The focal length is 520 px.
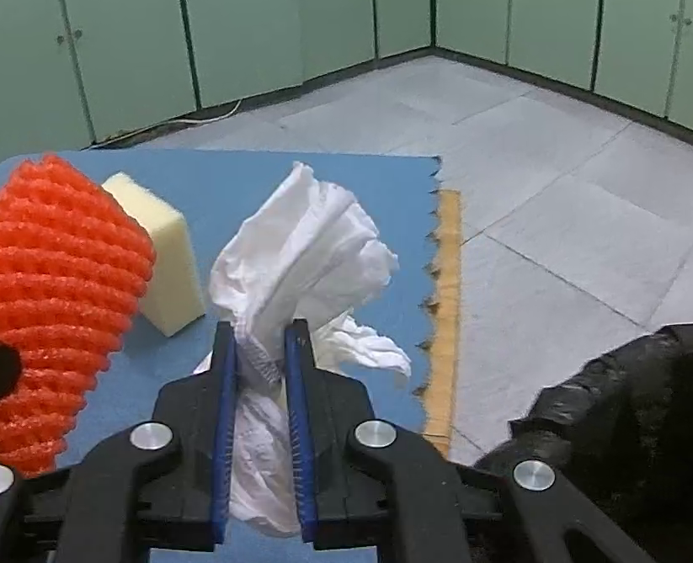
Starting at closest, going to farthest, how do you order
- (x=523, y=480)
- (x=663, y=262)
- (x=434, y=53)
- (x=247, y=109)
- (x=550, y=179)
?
(x=523, y=480)
(x=663, y=262)
(x=550, y=179)
(x=247, y=109)
(x=434, y=53)

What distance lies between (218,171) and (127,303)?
1.204 feet

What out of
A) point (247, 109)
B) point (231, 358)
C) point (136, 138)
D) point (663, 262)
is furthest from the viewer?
point (247, 109)

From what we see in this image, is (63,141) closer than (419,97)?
Yes

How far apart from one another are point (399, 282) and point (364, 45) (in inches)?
83.45

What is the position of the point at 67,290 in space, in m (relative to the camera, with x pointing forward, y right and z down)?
(0.151, -0.090, 0.005)

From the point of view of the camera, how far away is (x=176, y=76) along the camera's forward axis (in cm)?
170.4

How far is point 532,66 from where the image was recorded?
6.999 ft

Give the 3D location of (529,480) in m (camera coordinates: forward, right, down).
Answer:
(0.073, 0.029, 0.031)

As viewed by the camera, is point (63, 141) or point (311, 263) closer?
point (311, 263)

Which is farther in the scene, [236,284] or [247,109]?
[247,109]

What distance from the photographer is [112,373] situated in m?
0.309

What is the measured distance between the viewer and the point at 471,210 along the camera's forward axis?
1.387 meters

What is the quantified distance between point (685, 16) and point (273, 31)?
166.6cm

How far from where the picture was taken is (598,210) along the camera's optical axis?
136.6cm

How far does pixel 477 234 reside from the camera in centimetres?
129.9

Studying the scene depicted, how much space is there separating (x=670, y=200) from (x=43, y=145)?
2095 millimetres

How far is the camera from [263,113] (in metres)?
1.936

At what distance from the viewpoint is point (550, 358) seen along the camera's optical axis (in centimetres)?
97.7

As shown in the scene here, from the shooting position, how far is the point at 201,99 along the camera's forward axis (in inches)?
71.79

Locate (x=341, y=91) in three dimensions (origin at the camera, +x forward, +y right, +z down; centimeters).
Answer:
(211.1, -0.8, -80.9)

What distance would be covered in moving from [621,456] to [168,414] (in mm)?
299

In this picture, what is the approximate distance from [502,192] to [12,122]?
1.578 meters
